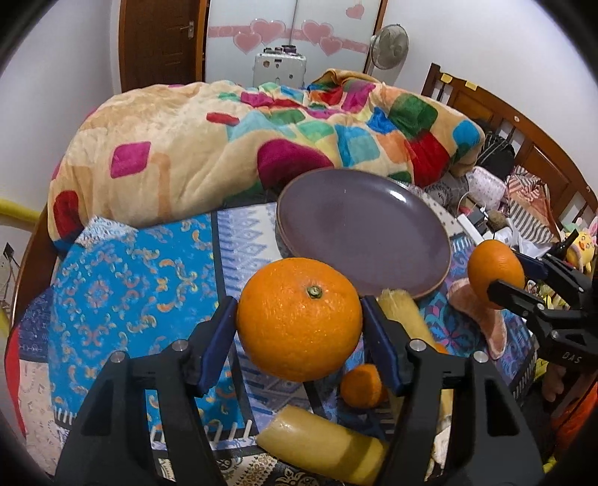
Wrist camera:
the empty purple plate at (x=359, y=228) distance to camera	9.5in
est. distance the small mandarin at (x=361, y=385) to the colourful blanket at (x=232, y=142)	15.9in
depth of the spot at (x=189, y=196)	13.9in
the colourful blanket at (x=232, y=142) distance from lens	14.8in
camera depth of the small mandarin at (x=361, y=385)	4.6in
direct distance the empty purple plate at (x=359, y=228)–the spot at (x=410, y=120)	21.8in
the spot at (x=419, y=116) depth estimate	21.3in
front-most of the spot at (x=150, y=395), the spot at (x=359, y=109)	The spot at (x=150, y=395)
